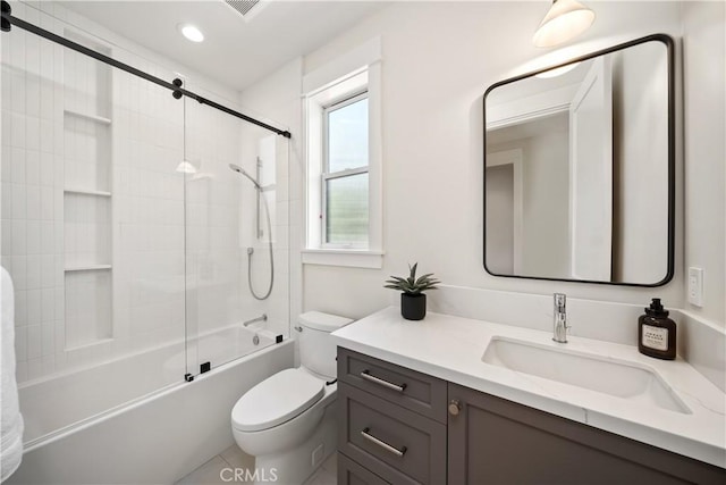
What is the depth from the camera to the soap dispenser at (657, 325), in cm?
83.6
